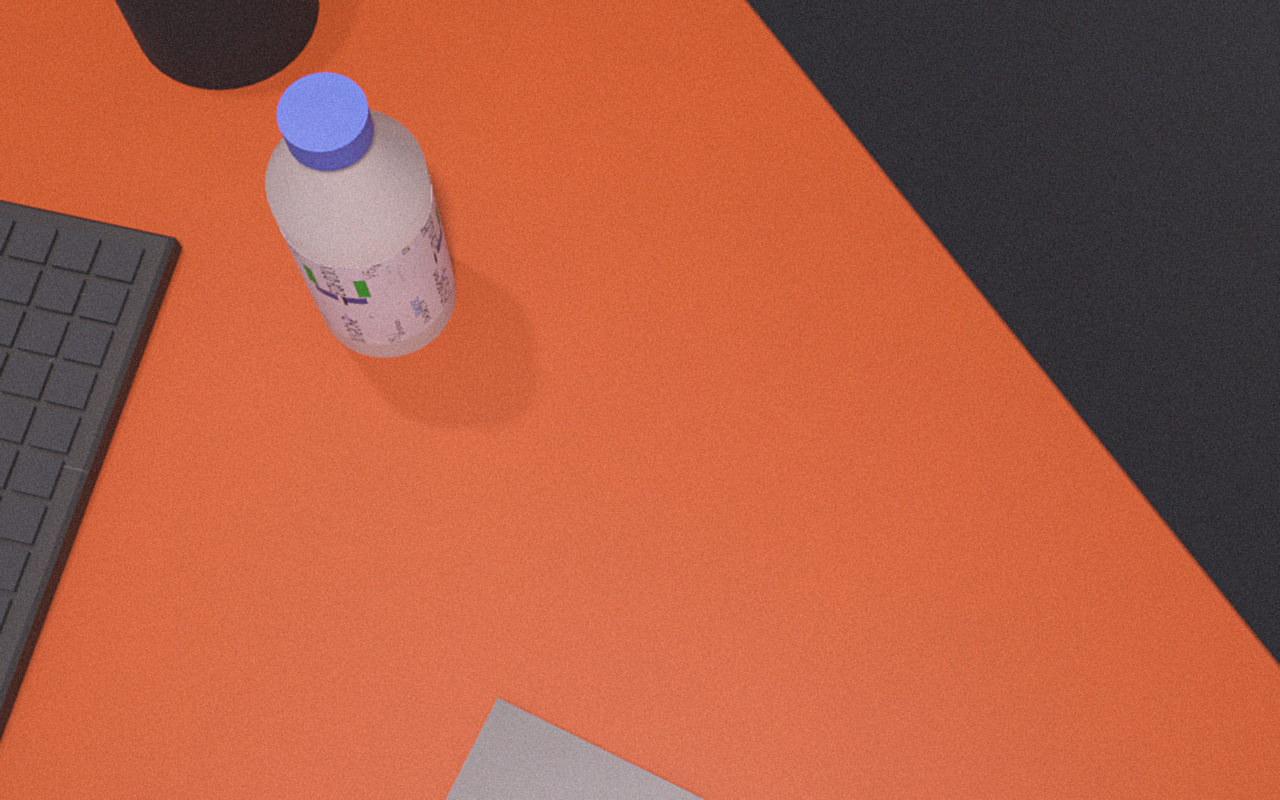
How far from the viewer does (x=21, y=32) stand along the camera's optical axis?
66.8 centimetres

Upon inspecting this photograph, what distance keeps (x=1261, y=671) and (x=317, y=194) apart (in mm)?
402

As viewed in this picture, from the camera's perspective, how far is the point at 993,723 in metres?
0.569

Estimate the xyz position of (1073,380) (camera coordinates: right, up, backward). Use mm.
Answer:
(338, 15, -1149)

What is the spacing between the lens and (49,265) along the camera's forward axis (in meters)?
0.614

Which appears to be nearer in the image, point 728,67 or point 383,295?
point 383,295

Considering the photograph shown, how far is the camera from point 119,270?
2.001 ft

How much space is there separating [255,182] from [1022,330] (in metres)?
0.716

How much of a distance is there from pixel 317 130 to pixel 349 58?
0.636ft

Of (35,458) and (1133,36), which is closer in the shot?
(35,458)

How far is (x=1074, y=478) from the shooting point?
1.977 feet

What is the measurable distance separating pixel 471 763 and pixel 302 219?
21.2cm

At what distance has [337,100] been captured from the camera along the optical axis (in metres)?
0.489

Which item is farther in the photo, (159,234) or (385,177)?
(159,234)

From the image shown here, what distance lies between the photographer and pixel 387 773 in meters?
0.559

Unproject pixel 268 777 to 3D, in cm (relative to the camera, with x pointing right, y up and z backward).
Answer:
(-14.1, -14.3, -55.8)

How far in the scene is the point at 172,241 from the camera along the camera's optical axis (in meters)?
0.620
